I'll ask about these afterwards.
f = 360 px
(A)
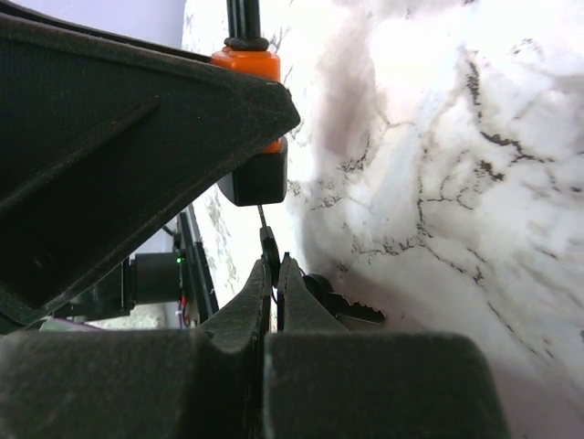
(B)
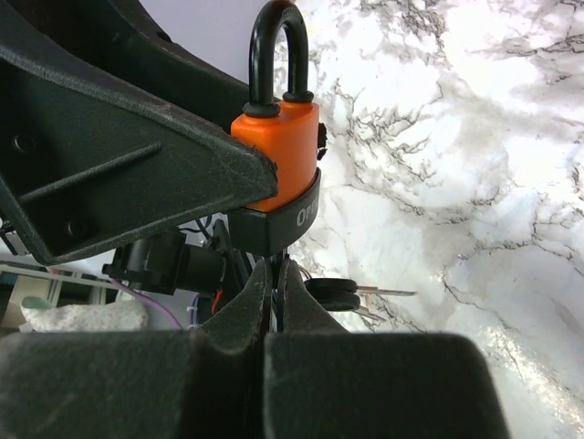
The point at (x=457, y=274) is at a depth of 0.232 meters.
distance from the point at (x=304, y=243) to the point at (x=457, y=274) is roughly 0.176 meters
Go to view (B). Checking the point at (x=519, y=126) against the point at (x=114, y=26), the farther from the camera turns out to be the point at (x=519, y=126).
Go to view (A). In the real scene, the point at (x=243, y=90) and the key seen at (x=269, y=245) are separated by 0.066 meters, point to point.
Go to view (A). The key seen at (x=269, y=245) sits 0.140 meters from the camera.
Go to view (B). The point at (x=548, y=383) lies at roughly 0.178 meters from the camera.
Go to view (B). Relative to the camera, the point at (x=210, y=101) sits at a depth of 0.144 meters.
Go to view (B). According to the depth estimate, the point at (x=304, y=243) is 0.379 meters from the camera.
